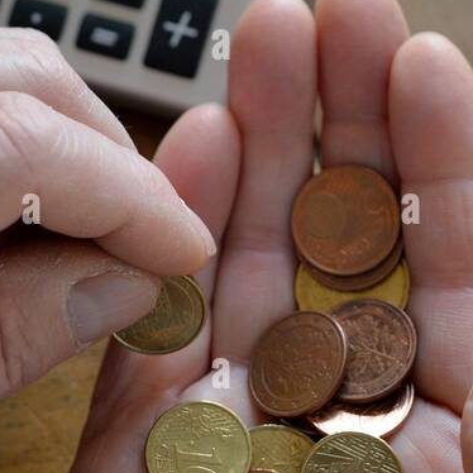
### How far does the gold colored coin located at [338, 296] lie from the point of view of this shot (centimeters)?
Around 45.7 centimeters.

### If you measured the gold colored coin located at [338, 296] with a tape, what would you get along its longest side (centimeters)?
My estimate is 2.0 centimeters.

